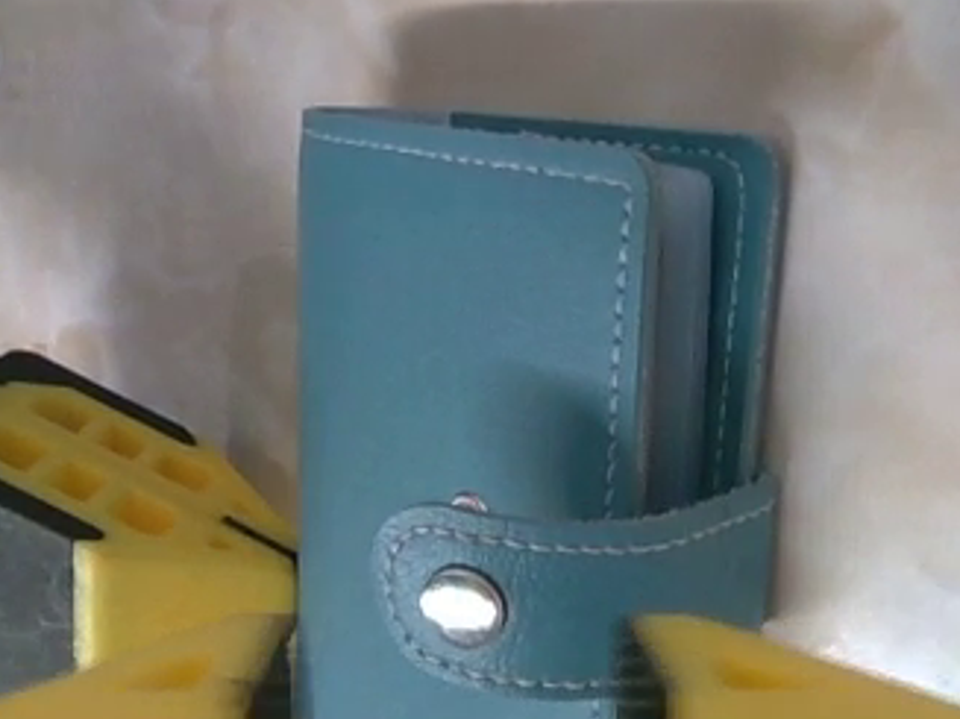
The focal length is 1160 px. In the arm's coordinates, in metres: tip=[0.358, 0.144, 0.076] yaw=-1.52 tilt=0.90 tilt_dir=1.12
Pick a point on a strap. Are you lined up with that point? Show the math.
Strap: at (547, 582)
Going straight down, the gripper lands at: (864, 506)
Gap right in the picture ≈ -0.017 m
Gap up in the picture ≈ -0.005 m
Picture right, in the arm's axes = (cos(yaw), sin(yaw)) = (cos(-1.52), sin(-1.52)) = (0.051, -0.999)
Picture up, in the arm's axes = (-sin(yaw), cos(yaw)) = (0.999, 0.051)
Move = gap right · picture right + gap up · picture up = -0.017 · (0.051, -0.999) + (-0.005) · (0.999, 0.051) = (-0.006, 0.017) m
New position = tip + move = (0.358, 0.144) + (-0.006, 0.017) = (0.352, 0.161) m
Length of the move = √((-0.006)² + 0.017²) = 0.018 m
Lined up (within 0.02 m)? 0.018 < 0.02, so yes
